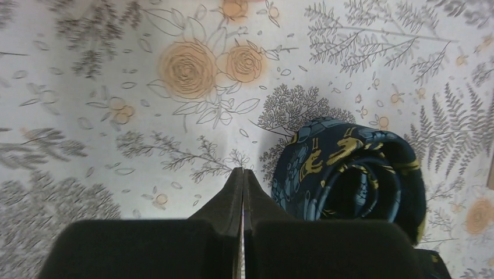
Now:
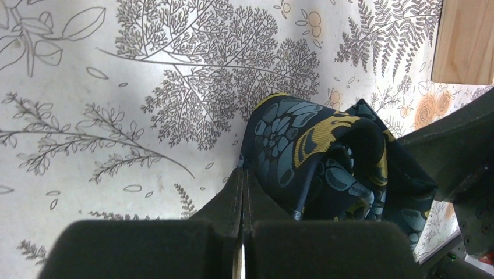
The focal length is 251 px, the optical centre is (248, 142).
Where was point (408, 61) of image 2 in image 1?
[462, 165]
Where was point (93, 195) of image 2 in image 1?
hidden
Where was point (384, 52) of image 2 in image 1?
[439, 154]
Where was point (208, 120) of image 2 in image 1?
hidden
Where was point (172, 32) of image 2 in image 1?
[290, 117]
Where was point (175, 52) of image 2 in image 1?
[288, 128]
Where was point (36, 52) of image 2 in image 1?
[220, 117]
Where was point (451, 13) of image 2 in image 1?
out of view
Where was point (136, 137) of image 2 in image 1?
hidden
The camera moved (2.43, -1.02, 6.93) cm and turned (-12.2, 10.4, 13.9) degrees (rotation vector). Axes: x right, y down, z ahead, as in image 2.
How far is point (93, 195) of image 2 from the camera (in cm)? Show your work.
Match in image 1: hidden, so can't triangulate
Estimated depth: about 12.2 cm
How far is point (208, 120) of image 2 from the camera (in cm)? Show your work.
Match in image 1: hidden, so can't triangulate
Estimated depth: about 14.4 cm
